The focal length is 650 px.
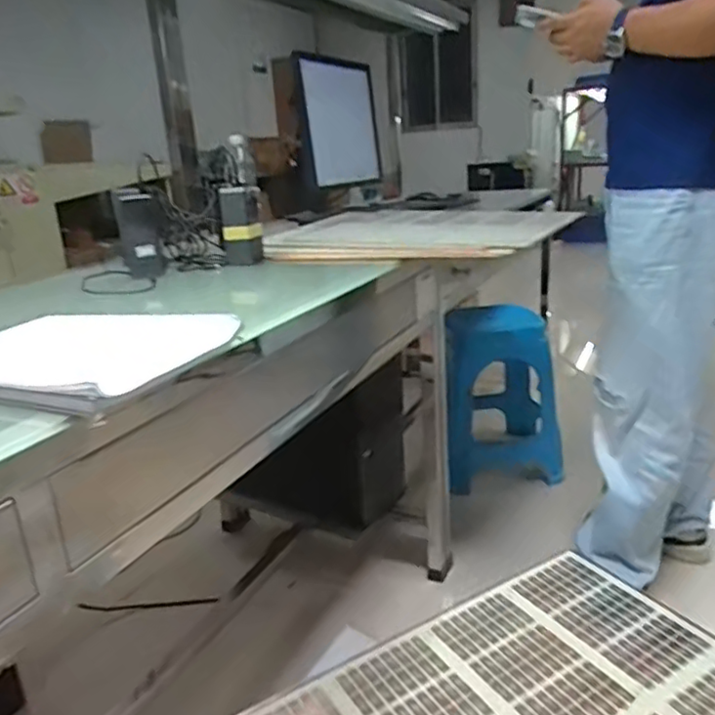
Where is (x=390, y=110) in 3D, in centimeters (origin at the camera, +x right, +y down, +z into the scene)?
(12.5, -94.4, 247.2)

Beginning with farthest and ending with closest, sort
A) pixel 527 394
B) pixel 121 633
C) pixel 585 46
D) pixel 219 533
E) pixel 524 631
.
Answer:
pixel 527 394 > pixel 219 533 > pixel 121 633 > pixel 585 46 > pixel 524 631

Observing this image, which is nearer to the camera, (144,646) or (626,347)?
(626,347)

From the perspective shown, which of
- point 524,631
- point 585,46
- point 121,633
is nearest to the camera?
point 524,631

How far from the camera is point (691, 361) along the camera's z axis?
3.727 feet

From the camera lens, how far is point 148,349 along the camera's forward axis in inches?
33.14

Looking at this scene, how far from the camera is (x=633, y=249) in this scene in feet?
3.719

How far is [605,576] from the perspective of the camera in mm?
723

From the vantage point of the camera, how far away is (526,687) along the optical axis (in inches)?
22.87

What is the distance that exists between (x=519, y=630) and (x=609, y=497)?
0.683 meters

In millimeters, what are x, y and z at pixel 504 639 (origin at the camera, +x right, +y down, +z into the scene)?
(145, 278, 637)

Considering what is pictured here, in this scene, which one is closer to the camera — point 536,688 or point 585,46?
point 536,688

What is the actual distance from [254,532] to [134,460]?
117.8 cm

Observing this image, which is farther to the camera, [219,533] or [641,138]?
[219,533]

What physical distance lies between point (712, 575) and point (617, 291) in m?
1.425

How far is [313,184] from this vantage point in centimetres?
171.3

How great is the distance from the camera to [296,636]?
4.596 feet

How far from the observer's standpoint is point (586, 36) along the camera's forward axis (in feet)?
3.750

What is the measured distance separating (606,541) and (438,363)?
0.476m

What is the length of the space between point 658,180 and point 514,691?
96.7cm

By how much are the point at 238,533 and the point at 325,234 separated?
0.819 meters

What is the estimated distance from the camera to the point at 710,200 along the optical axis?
3.523 feet

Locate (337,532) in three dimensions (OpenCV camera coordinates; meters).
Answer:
(-0.045, 0.392, 1.447)
